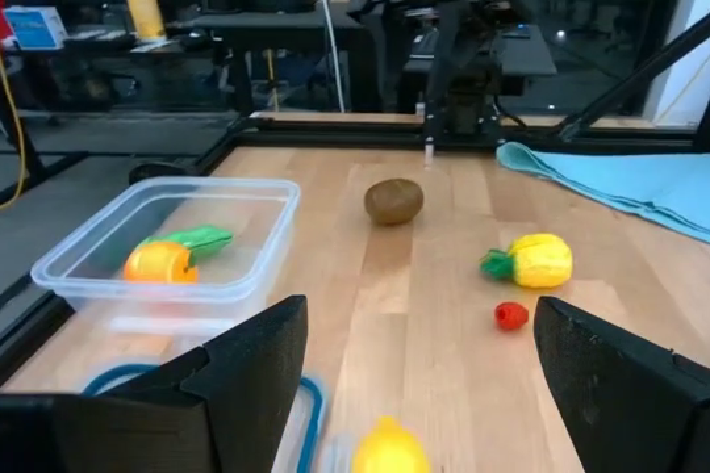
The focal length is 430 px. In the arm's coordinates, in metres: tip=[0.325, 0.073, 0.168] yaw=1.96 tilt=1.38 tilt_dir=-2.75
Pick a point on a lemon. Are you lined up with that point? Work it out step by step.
Lemon: pixel (391, 446)
Going straight down, the gripper lands: below the picture
Gap right in the picture: about -0.010 m
Gap up in the picture: about 0.049 m
Picture right, in the arm's axes = (cos(yaw), sin(yaw)) = (cos(1.96), sin(1.96)) = (-0.379, 0.925)
Picture up, in the arm's axes = (-sin(yaw), cos(yaw)) = (-0.925, -0.379)
Move = gap right * picture right + gap up * picture up = -0.010 * (-0.379, 0.925) + 0.049 * (-0.925, -0.379) = (-0.042, -0.028) m
Goal = tip + move = (0.325, 0.073) + (-0.042, -0.028) = (0.283, 0.045) m
Distance to move = sqrt((-0.042)^2 + (-0.028)^2) = 0.050 m
Lined up (within 0.02 m)? 0.050 >= 0.02, so no
